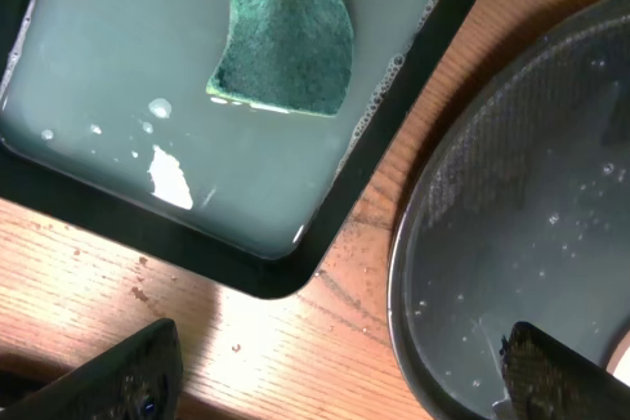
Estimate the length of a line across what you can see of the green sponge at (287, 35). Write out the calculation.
True size ≈ 5.9 cm
Opposite edges: (229, 30), (353, 41)
Size in the image = √((353 - 229)² + (41 - 30)²) = 124 px
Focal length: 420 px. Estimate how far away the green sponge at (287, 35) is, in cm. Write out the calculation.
Distance from the camera = focal length · true size / size in the image = 420 · 5.9 / 124 = 20.0 cm
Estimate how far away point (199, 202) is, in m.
0.242
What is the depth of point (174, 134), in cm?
22.8
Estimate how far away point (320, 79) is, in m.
0.204
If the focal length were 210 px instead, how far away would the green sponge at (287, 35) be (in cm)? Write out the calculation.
Distance from the camera = focal length · true size / size in the image = 210 · 5.9 / 124 = 10.0 cm
